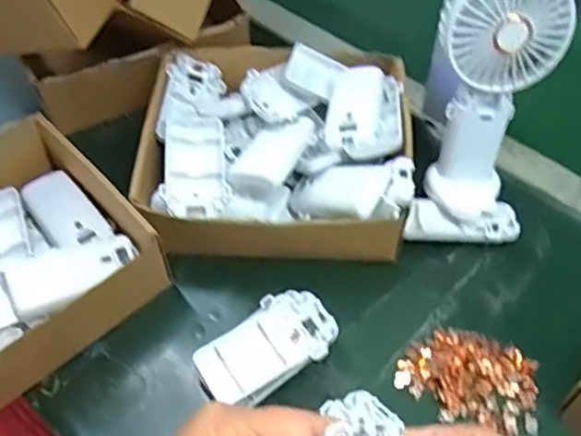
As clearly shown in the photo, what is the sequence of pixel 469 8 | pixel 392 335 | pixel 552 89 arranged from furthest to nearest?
pixel 552 89
pixel 392 335
pixel 469 8

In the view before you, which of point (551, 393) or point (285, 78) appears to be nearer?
point (551, 393)

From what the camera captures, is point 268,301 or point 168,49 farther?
point 168,49

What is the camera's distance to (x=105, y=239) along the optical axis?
0.473 m

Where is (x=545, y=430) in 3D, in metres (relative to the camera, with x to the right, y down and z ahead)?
(0.171, 0.143, 0.409)

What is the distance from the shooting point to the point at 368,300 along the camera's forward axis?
473mm

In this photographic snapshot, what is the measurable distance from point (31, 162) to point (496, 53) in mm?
376

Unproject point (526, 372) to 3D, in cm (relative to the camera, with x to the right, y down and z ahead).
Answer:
(16.6, 10.9, 43.0)

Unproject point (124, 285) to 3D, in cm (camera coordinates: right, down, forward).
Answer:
(-11.8, 4.8, 43.4)

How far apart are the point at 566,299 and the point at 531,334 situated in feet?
0.132

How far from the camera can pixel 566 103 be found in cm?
82.6

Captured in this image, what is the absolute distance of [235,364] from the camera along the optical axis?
1.339 ft

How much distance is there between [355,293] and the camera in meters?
0.475

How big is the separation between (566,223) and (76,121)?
17.41 inches

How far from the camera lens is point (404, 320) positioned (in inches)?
18.23

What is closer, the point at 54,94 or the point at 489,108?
the point at 489,108

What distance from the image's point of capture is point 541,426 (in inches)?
16.18

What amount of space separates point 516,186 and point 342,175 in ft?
0.535

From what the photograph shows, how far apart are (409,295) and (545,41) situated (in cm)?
20.9

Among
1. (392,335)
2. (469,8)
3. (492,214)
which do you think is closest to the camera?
(469,8)

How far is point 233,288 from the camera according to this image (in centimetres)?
48.7

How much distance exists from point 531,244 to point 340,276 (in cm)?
15.8

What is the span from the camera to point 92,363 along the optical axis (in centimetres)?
45.0
